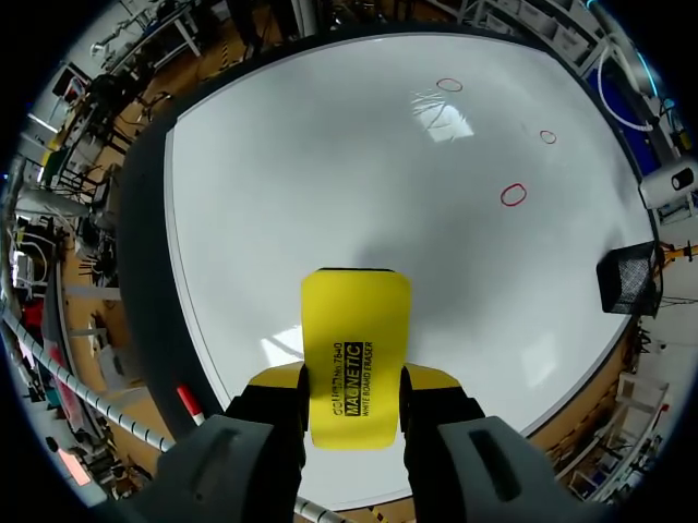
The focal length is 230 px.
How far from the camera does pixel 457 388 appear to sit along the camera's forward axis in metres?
0.074

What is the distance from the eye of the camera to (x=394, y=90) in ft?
0.667

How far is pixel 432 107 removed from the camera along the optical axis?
199 mm

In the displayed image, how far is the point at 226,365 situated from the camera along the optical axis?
183 millimetres

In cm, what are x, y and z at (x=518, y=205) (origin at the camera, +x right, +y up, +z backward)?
(16.7, 6.3, -18.5)

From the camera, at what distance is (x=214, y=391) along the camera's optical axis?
0.181 m

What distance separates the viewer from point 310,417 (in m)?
0.094

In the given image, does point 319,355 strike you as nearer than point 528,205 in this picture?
Yes

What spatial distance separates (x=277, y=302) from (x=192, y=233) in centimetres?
12.5

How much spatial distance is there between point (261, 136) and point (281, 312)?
18.4cm

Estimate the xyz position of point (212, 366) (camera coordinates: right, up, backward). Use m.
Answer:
(-0.143, -0.100, -0.183)

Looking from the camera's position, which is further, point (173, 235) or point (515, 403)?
point (173, 235)

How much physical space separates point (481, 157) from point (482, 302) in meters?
0.145

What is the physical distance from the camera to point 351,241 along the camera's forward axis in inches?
7.41

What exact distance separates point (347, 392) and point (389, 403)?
2.2 centimetres

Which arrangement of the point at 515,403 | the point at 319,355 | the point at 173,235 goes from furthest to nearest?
the point at 173,235, the point at 515,403, the point at 319,355

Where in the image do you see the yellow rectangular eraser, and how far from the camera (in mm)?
(354, 326), 95 mm

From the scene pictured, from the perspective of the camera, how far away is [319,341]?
95mm
